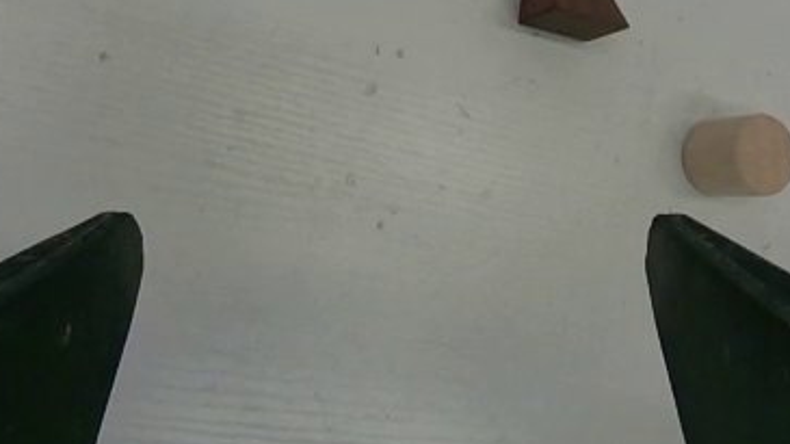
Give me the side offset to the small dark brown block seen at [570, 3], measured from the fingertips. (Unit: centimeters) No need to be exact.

right: 6 centimeters

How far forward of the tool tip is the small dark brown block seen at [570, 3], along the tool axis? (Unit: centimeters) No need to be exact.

15 centimeters

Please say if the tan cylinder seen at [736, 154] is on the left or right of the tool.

right

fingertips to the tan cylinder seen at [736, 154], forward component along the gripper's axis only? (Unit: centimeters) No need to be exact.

11 centimeters

